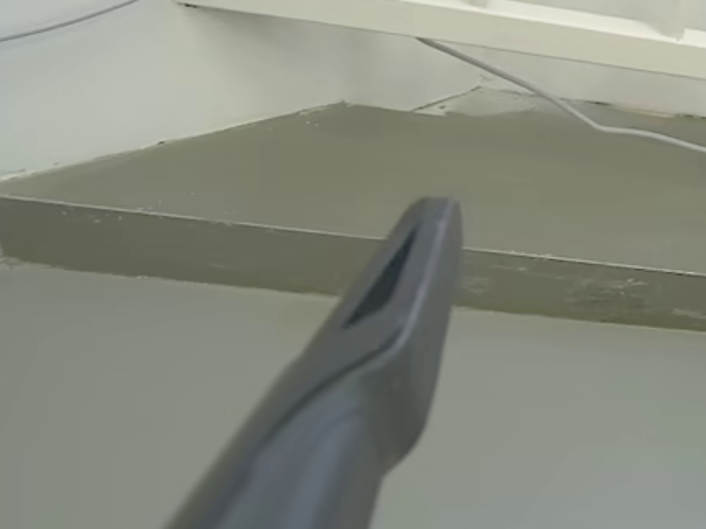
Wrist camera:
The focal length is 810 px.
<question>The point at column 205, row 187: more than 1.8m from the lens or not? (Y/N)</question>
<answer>N.</answer>
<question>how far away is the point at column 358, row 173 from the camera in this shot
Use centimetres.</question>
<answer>82.9cm.</answer>
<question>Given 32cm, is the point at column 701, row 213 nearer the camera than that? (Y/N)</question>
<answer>N.</answer>
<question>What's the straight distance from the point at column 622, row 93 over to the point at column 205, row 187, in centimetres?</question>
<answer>50.8cm.</answer>
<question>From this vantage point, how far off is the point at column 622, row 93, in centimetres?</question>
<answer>96.2cm.</answer>
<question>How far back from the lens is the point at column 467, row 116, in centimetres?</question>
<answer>92.7cm.</answer>
